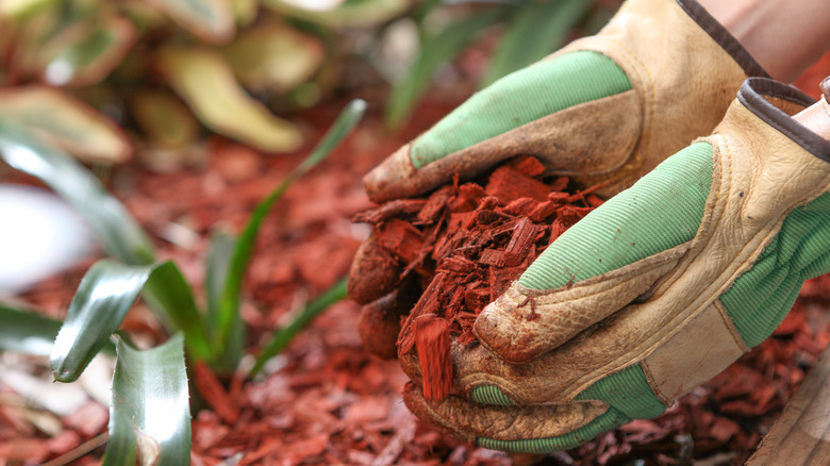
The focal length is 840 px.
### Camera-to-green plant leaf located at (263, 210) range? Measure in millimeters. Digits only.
410

